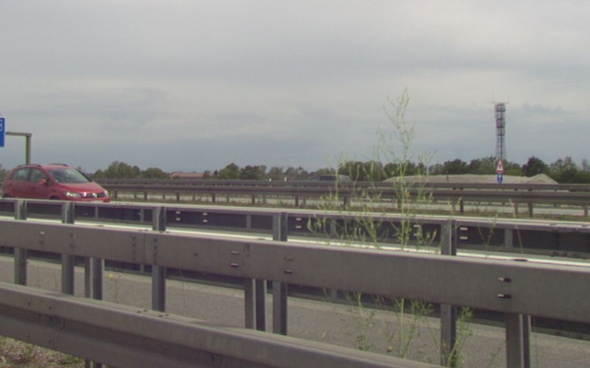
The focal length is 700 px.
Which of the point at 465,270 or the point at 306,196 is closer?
the point at 465,270

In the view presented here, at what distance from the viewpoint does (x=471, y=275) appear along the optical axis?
9.78m

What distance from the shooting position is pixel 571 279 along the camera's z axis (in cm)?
948

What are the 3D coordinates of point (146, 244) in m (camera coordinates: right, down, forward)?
(-2.90, 1.14, 13.36)

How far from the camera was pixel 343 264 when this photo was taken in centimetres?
1074

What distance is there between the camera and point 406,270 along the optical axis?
10311 mm

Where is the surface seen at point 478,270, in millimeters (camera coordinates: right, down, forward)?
(2538, 1167, 10239)

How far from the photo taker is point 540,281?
367 inches

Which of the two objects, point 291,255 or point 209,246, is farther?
point 209,246

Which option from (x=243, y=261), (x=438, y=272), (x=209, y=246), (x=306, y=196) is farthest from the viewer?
(x=306, y=196)

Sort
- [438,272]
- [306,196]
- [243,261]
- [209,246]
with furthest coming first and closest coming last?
[306,196] > [209,246] > [243,261] > [438,272]

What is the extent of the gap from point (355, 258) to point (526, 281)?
272cm

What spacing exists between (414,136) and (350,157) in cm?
39

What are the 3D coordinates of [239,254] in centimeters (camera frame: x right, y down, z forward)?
(-95, 117, 1183)

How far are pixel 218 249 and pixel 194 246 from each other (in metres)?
0.67

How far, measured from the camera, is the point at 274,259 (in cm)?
1129

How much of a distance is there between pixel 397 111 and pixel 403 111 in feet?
0.19

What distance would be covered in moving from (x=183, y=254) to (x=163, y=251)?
50 centimetres

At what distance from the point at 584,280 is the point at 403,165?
6329 millimetres

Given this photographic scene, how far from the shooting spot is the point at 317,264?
10.7 metres

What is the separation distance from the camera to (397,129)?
411cm

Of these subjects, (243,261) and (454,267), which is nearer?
(454,267)

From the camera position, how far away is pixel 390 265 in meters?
10.5
